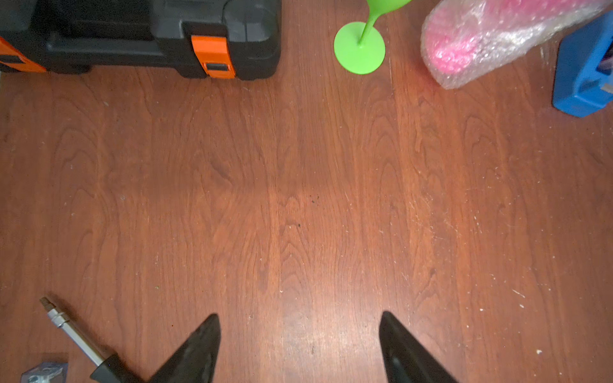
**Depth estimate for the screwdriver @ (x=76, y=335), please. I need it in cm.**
23.0

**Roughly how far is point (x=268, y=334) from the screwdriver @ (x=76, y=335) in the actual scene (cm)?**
20.5

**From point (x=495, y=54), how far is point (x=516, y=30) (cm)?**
2.3

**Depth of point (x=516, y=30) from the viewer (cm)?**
22.7

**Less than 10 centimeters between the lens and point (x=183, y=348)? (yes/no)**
Yes

